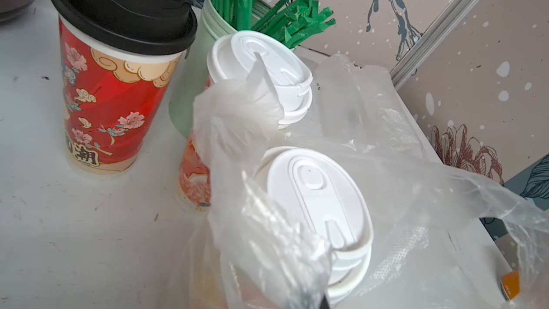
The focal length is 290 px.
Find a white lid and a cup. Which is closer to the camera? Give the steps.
White lid: at (232, 58), depth ≈ 20.9 cm
Cup: at (128, 20), depth ≈ 17.8 cm
Depths: 17.8 < 20.9
Answer: cup
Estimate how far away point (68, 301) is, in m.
0.221
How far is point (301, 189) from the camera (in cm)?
16.3
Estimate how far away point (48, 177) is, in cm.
26.3
